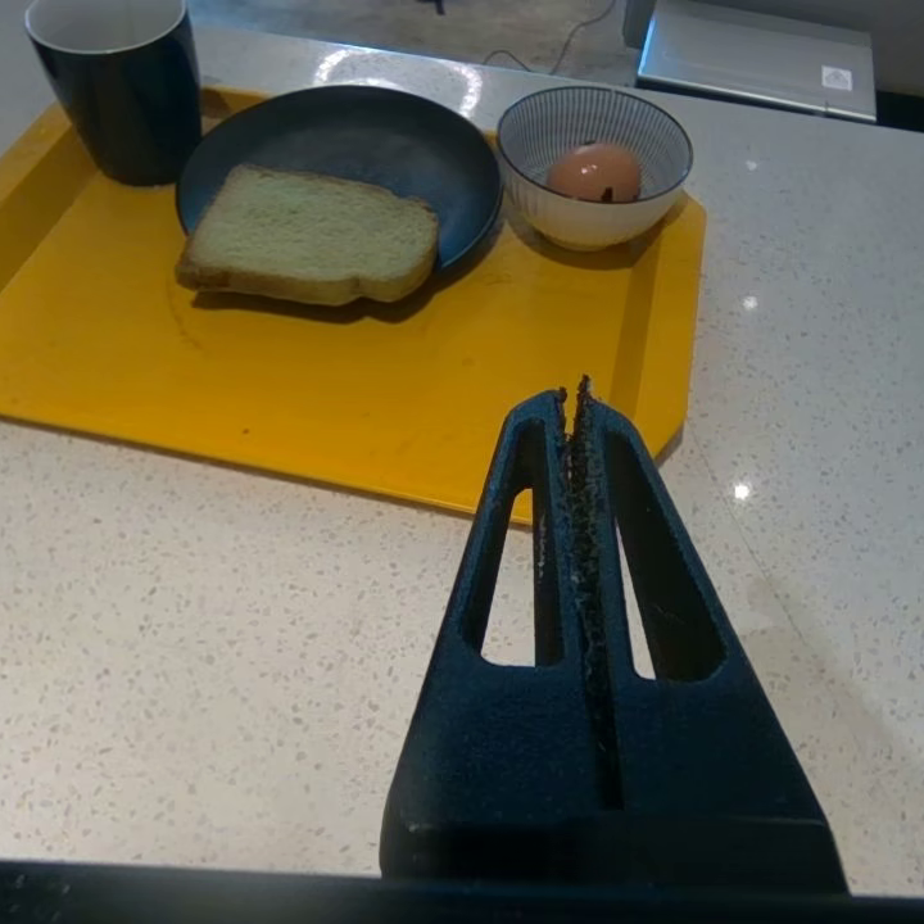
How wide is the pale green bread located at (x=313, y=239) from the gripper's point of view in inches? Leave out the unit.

5.4

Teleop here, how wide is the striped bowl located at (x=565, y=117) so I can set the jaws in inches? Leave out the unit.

4.4

